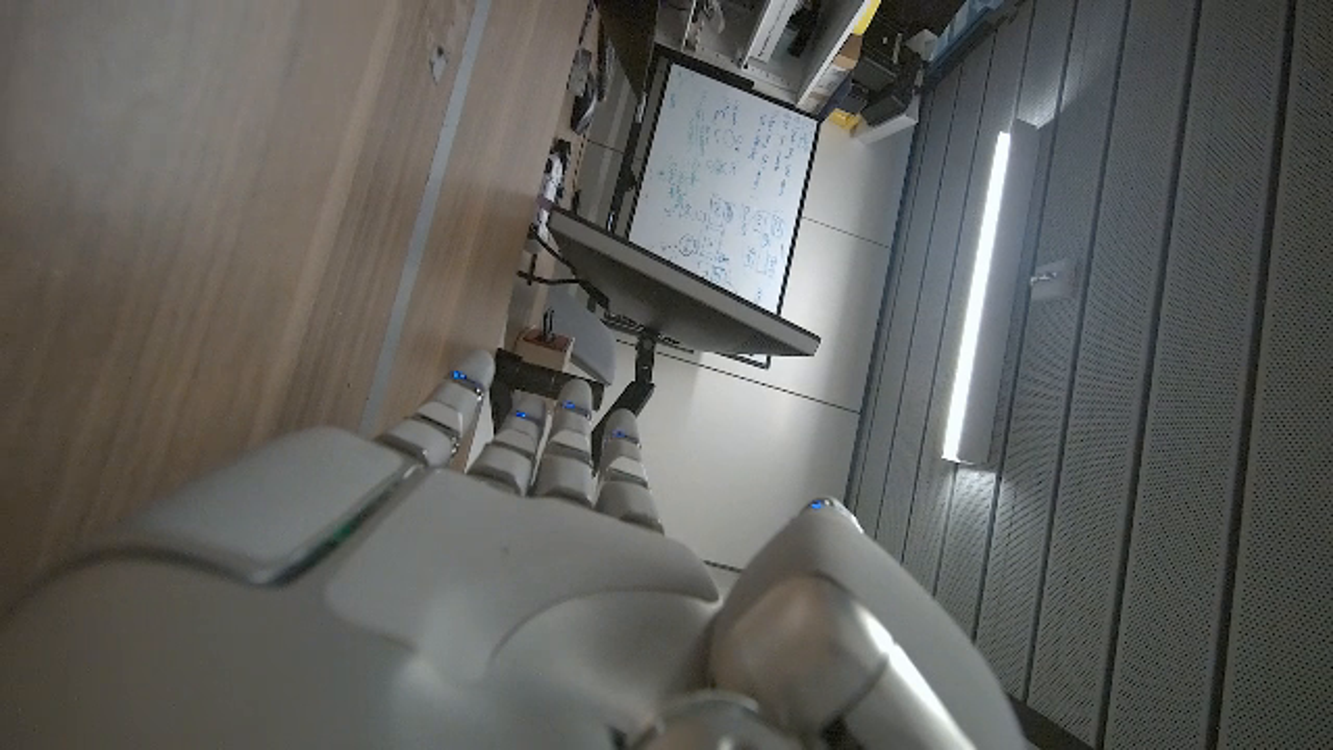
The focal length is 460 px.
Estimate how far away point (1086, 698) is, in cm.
121.6
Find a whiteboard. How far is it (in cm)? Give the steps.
Pixel: (734, 142)
Opposite edges: (644, 169), (800, 207)
Apparent size = √((800 − 644)² + (207 − 169)²) = 161 px
True size ≈ 76.3 cm
Depth = focal length × true size ÷ apparent size = 460 × 76.3 ÷ 161 = 218.0 cm
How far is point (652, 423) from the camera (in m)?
2.315
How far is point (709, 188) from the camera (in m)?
2.149
